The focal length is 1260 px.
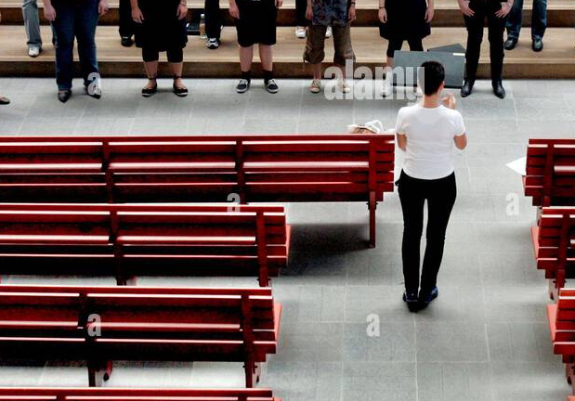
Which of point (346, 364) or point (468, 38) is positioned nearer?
point (346, 364)

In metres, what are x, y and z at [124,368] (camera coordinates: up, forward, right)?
(-0.87, 6.64, -0.84)

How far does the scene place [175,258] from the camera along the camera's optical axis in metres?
6.81

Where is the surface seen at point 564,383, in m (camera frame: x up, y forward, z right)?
(-0.92, 6.34, 1.39)

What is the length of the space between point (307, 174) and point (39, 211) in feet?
5.35

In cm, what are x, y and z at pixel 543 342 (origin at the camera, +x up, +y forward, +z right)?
(-76, 671, 137)

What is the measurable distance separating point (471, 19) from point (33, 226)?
3.97 m

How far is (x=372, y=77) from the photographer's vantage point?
33.5 ft

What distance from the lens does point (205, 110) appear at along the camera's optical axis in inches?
386

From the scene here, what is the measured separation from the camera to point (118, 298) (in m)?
6.07

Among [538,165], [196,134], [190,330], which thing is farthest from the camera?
[196,134]

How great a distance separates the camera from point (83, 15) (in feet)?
31.4

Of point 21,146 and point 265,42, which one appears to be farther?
point 265,42

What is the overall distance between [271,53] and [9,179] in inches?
128

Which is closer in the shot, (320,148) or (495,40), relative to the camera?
(320,148)

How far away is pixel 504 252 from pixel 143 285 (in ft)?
7.09

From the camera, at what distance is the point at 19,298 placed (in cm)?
612

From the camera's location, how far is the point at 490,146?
9.04 meters

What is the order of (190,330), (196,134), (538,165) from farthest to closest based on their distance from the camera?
(196,134) → (538,165) → (190,330)

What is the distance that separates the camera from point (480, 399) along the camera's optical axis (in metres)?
6.23

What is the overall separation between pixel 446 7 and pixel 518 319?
4.77 metres

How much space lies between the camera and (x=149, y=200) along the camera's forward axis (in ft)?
25.3

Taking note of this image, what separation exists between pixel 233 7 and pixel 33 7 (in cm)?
185
